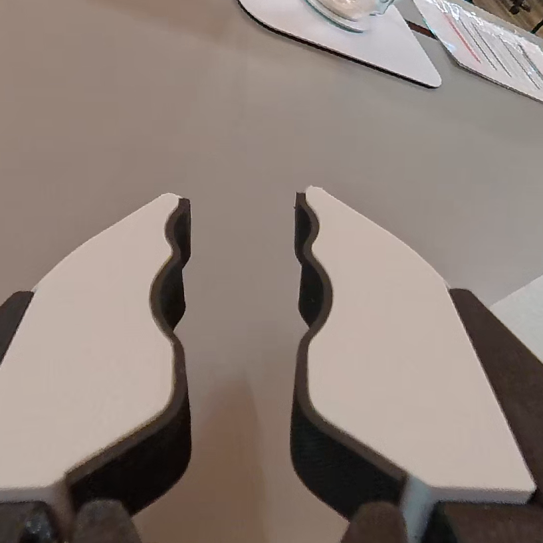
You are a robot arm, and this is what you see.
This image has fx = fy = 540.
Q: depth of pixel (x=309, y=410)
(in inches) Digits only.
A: 2.9
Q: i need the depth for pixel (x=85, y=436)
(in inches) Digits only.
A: 2.7
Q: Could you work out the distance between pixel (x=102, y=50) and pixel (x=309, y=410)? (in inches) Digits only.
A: 10.8
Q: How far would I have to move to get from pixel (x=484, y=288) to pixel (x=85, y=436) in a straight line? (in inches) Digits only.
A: 12.6
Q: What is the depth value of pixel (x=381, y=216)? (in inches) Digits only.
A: 13.1
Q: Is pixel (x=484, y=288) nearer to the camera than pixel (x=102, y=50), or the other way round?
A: pixel (x=102, y=50)
